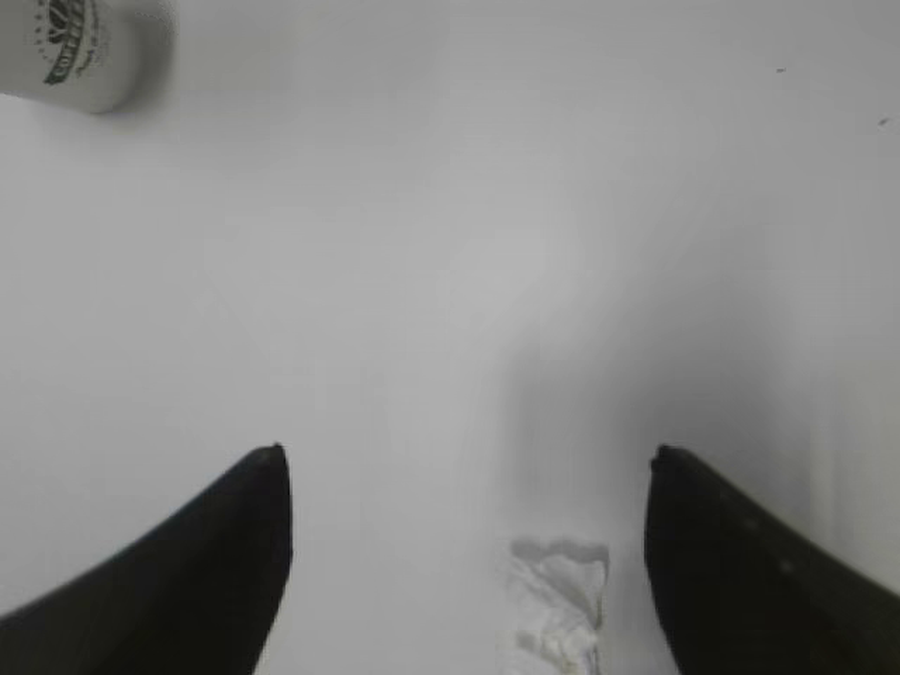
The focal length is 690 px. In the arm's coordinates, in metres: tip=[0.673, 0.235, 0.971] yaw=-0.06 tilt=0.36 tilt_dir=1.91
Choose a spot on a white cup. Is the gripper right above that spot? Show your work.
White cup: pixel (78, 49)
Where the gripper would land: (522, 373)
Offset right in the image ≈ -0.218 m
Offset up in the image ≈ 0.153 m
Image right, in the arm's axes = (cos(yaw), sin(yaw)) = (cos(-0.06), sin(-0.06)) = (0.998, -0.060)
Image up, in the arm's axes = (-sin(yaw), cos(yaw)) = (0.060, 0.998)
Move = offset right × image right + offset up × image up = -0.218 × (0.998, -0.060) + 0.153 × (0.060, 0.998) = (-0.208, 0.166) m
New position = tip + move = (0.673, 0.235) + (-0.208, 0.166) = (0.465, 0.401) m
Length of the move = √((-0.208)² + 0.166²) = 0.266 m
Lined up (within 0.02 m)? 0.266 ≥ 0.02, so no
